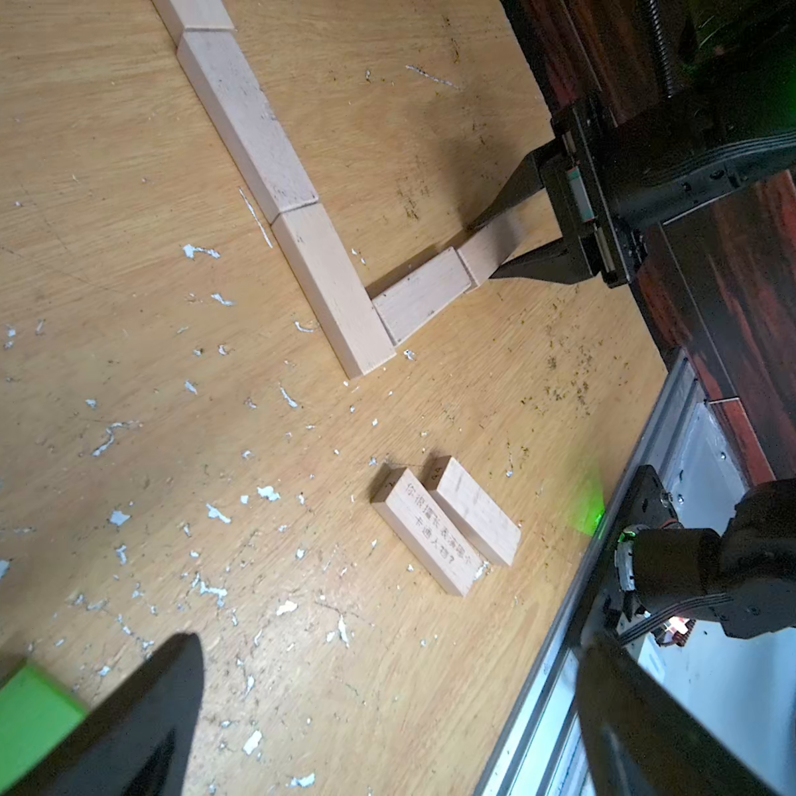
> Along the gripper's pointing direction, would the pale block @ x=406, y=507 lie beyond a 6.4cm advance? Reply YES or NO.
YES
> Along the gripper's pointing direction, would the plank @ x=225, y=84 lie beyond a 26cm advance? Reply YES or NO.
NO
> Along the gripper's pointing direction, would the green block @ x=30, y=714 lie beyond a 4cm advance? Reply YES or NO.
NO
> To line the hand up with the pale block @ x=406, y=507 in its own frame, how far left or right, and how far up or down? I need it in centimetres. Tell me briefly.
It's 1.6cm right and 6.9cm down.
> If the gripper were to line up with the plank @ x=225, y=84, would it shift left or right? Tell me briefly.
The plank @ x=225, y=84 lies to the gripper's left.
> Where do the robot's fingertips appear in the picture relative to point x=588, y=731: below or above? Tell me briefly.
The robot's fingertips appear above point x=588, y=731 in the picture.
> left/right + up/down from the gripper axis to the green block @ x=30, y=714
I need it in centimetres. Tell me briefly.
You'd move 10.8cm left and 5.5cm down.
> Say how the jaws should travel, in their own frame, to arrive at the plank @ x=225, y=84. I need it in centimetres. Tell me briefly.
It's 7.7cm left, 12.0cm up and 20.5cm forward in the gripper's frame.
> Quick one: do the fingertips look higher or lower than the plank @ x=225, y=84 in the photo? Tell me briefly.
The fingertips are lower in the photo.
